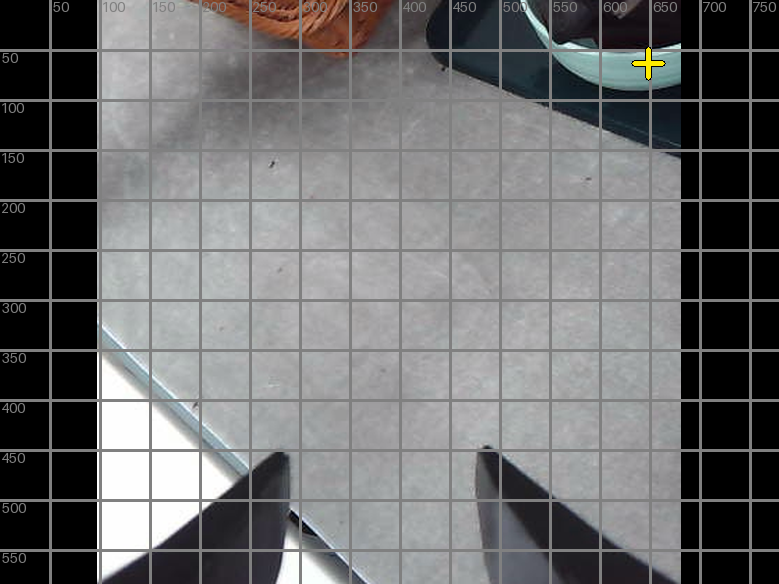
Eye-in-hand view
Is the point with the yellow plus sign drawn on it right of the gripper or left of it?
right

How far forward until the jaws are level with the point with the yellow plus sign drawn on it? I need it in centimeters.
18.9cm

